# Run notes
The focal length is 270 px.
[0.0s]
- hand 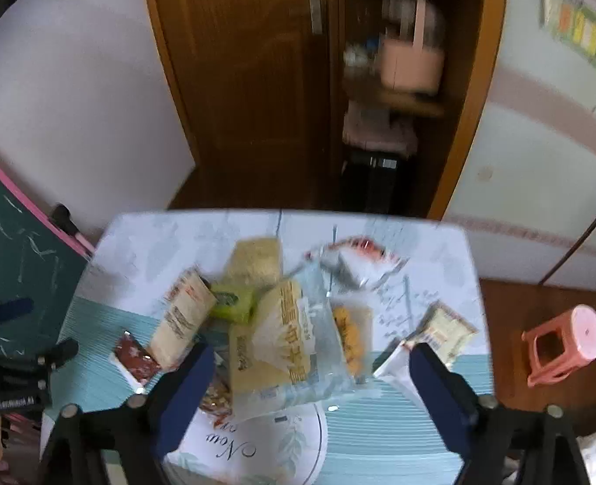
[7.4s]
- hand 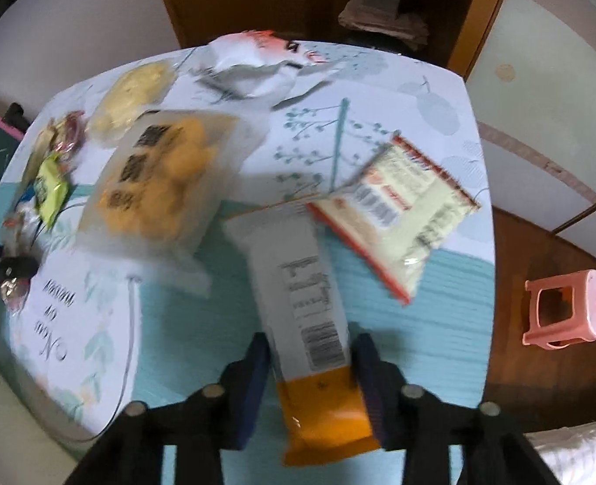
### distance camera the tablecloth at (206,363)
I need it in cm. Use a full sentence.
The estimated depth of the tablecloth at (206,363) from the camera is 12.3 centimetres.

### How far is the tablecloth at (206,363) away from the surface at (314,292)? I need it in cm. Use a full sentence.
A string stretched from the tablecloth at (206,363) to the surface at (314,292) would measure 6.9 centimetres.

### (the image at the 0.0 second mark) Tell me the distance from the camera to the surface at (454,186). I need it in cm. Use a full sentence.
The estimated depth of the surface at (454,186) from the camera is 67.7 centimetres.

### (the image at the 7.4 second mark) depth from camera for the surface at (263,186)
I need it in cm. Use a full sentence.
The camera sees the surface at (263,186) at a depth of 15.7 centimetres.

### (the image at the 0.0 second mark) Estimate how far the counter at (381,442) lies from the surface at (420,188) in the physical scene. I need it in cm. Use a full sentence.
The actual distance between the surface at (420,188) and the counter at (381,442) is close to 82.4 centimetres.

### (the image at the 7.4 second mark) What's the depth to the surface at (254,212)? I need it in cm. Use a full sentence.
The distance from the camera to the surface at (254,212) is 13.5 centimetres.

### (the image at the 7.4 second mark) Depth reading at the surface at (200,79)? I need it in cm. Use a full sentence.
Along the camera's viewing axis, the surface at (200,79) is 20.8 centimetres out.

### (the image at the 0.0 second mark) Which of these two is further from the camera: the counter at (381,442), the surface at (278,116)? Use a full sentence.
Of the two, the counter at (381,442) and the surface at (278,116), the farther is the surface at (278,116).

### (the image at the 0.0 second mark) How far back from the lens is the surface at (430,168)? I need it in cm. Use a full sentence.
By my estimate, the surface at (430,168) is 75.3 centimetres from the camera.

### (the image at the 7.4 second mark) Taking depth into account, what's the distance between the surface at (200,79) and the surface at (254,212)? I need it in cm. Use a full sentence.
A straight line from the surface at (200,79) to the surface at (254,212) would be 17.2 centimetres long.

